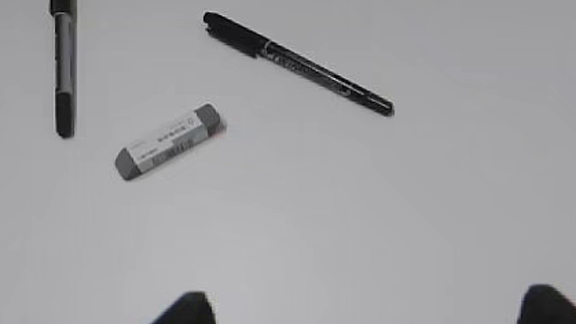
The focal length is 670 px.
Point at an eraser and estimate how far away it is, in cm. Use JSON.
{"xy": [169, 143], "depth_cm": 38.7}
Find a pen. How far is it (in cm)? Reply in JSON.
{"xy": [297, 65], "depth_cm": 41.9}
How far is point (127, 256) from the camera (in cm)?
36.5
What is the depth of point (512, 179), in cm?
38.6
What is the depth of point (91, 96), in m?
0.41
